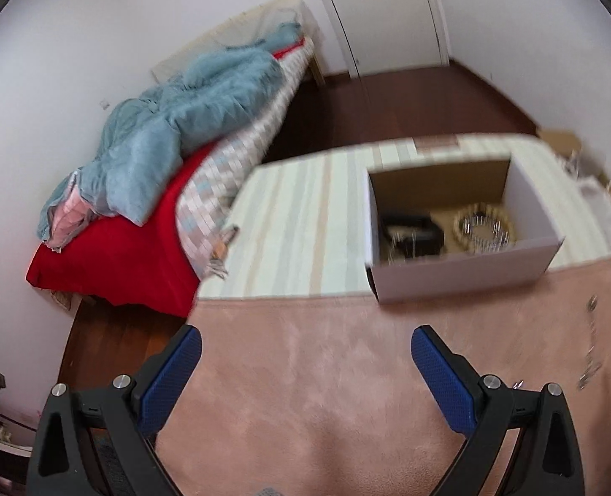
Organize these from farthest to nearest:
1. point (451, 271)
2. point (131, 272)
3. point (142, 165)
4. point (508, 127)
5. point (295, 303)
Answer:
1. point (508, 127)
2. point (131, 272)
3. point (142, 165)
4. point (295, 303)
5. point (451, 271)

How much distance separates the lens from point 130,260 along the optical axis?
0.52 m

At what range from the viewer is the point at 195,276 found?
48.3 cm

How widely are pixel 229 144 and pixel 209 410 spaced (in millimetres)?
562

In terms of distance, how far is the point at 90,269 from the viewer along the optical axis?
0.64 metres

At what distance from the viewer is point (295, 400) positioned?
0.21 metres

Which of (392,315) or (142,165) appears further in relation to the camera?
(142,165)

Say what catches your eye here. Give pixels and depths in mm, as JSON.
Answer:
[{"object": "box", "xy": [463, 267], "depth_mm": 180}]

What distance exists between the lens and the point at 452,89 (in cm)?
133.0

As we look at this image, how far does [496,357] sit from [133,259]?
67.9cm

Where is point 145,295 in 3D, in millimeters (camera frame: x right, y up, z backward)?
(-449, -133, -617)

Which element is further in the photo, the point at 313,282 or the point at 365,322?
the point at 313,282

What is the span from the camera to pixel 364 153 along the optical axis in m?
0.40

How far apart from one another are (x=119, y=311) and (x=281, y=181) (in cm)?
126.2

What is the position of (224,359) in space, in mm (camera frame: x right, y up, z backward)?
(-92, -126, -264)

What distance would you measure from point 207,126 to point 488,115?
4.729ft

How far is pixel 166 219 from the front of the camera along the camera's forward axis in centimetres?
43.3

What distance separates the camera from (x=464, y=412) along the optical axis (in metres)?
0.06
